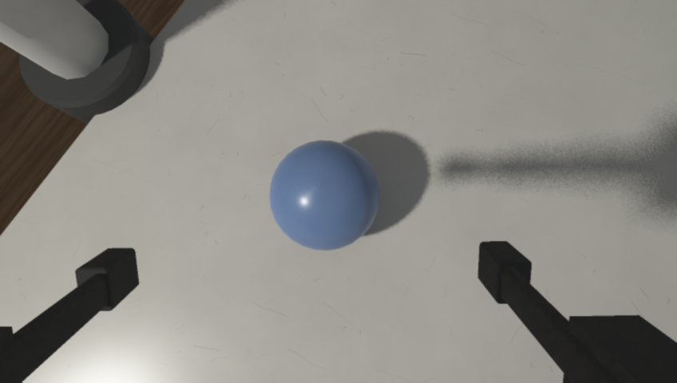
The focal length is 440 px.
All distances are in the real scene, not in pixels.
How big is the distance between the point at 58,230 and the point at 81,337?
0.08m

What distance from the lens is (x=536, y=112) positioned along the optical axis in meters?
0.30

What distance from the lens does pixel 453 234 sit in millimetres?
293

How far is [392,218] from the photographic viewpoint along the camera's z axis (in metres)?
0.30

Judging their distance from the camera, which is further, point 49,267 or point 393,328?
point 49,267

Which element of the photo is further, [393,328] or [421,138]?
[421,138]

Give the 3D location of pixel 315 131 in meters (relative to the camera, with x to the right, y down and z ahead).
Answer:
(-0.016, -0.042, 0.313)

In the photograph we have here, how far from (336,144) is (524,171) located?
0.434 feet

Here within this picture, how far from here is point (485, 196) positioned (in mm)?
296

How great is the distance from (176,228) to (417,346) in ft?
0.59

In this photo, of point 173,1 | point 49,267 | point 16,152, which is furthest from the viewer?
point 173,1

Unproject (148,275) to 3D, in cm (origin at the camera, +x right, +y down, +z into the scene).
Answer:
(-13.0, 5.8, 30.4)

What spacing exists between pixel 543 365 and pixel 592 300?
0.169 ft

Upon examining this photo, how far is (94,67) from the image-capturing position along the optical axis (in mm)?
311

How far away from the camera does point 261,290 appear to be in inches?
11.66

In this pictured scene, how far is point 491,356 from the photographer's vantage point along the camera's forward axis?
0.28 metres

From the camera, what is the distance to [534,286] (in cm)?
28.3

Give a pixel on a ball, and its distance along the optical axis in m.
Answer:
[324,195], 0.237 m
